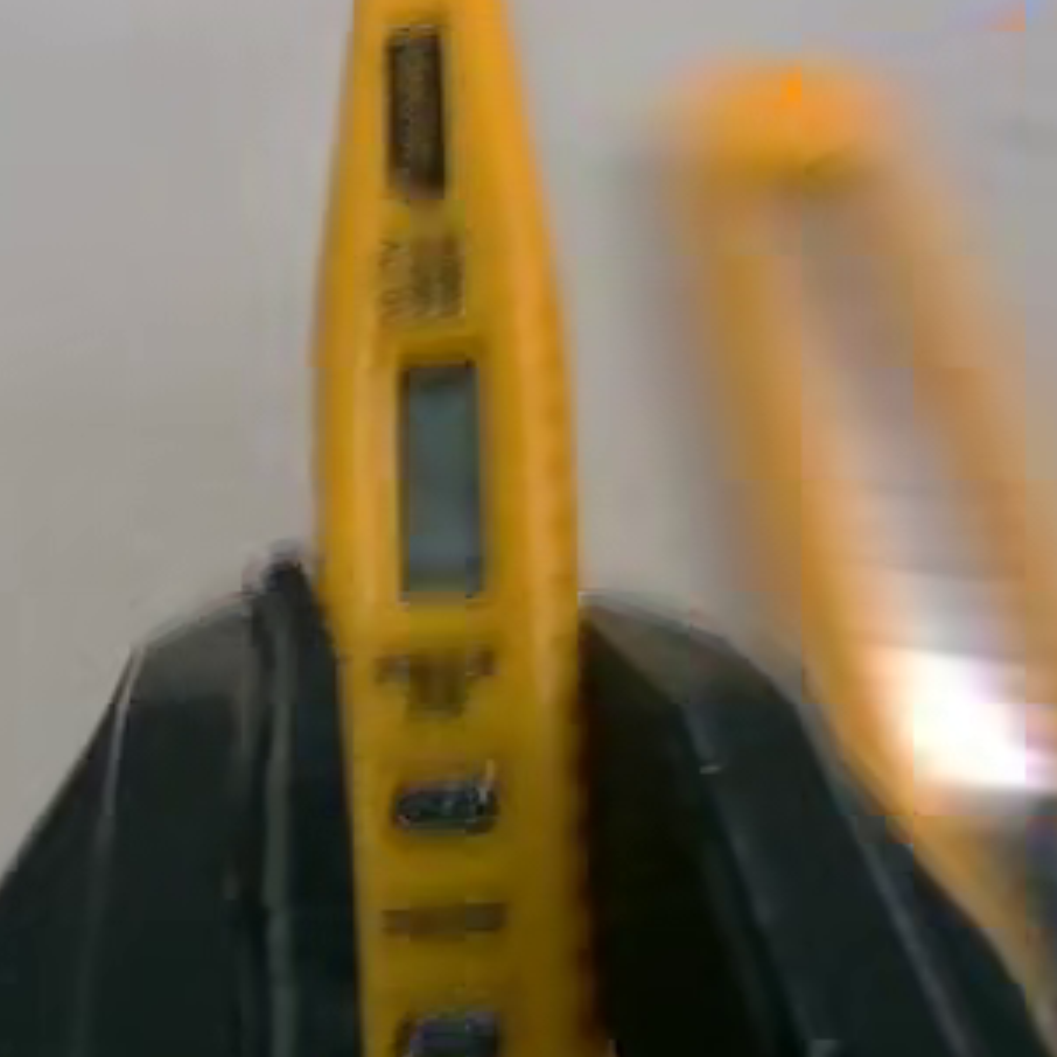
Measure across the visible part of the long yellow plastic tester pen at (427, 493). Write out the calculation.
True span ≈ 1.6 cm
Edges: (325, 498), (573, 486)
Span in pixels = √((573 - 325)² + (498 - 486)²) = 248 px
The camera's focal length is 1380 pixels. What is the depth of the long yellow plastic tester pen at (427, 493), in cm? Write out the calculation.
Distance = focal length × true span / span in pixels = 1380 × 1.6 / 248 = 8.9 cm
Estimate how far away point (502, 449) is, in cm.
8.9
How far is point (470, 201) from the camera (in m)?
0.092
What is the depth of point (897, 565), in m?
0.150
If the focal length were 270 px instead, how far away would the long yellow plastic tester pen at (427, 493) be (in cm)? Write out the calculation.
Distance = focal length × true span / span in pixels = 270 × 1.6 / 248 = 1.7 cm
